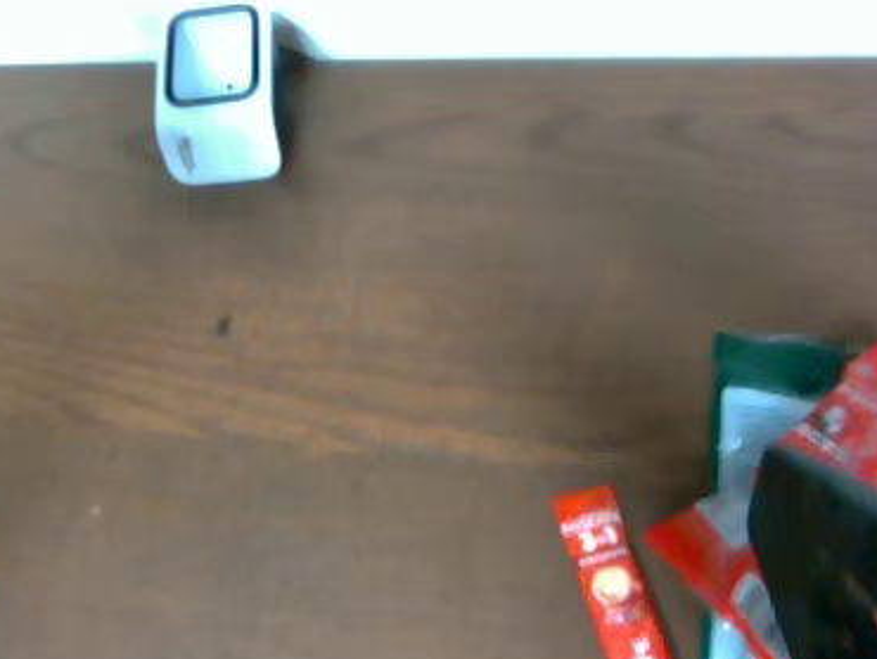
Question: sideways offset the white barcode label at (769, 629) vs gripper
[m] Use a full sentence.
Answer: The lateral move that lines the hand up with the white barcode label at (769, 629) is 0.048 m right.

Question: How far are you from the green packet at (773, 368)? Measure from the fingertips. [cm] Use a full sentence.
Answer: The green packet at (773, 368) sits 42.2 cm from the gripper's fingertips.

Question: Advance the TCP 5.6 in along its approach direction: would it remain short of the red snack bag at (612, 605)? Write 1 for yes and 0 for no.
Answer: 1

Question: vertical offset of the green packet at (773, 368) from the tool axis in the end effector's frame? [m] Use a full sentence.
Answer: The gripper's vertical error to the green packet at (773, 368), expressed in its own frame, is 0.174 m down.

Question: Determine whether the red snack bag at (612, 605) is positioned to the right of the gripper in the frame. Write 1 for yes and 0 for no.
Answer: 1

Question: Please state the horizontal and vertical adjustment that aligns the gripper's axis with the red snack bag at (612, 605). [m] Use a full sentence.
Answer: To line the gripper up with the red snack bag at (612, 605) in its own frame, it should move 0.129 m right and 0.240 m down.

